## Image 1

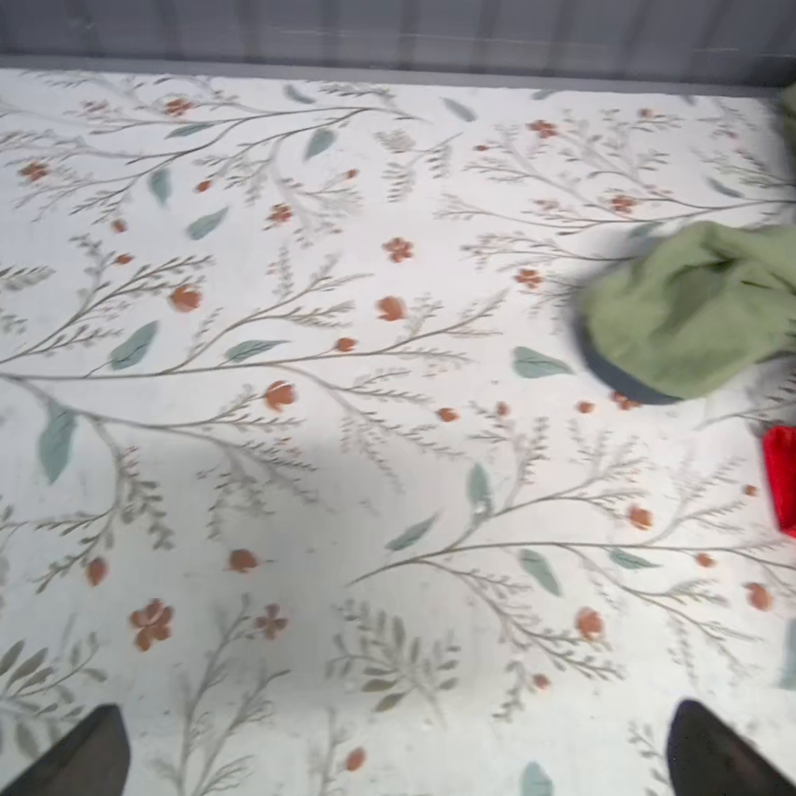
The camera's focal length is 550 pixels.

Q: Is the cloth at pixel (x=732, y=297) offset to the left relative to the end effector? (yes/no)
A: no
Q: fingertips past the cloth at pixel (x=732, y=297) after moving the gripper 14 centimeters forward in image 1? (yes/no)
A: no
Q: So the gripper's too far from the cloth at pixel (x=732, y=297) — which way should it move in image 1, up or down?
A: up
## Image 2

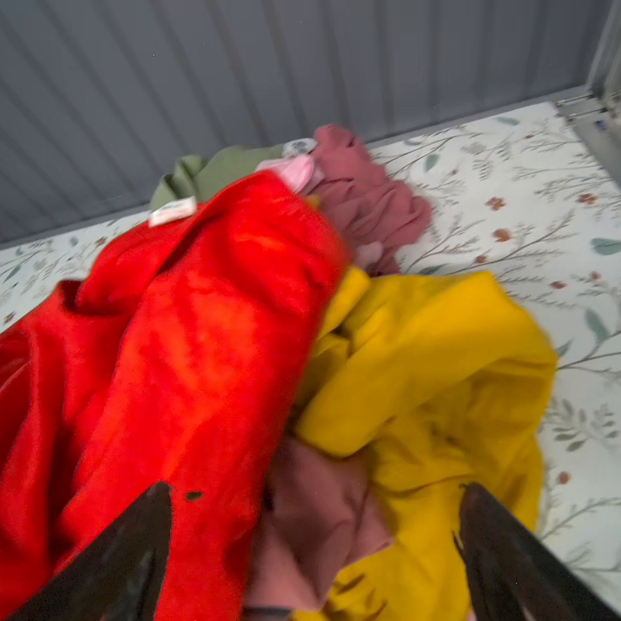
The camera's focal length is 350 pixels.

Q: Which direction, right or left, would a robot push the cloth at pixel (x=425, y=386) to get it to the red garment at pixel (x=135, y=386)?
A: left
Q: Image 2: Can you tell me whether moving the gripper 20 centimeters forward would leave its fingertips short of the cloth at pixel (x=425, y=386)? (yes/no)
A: no
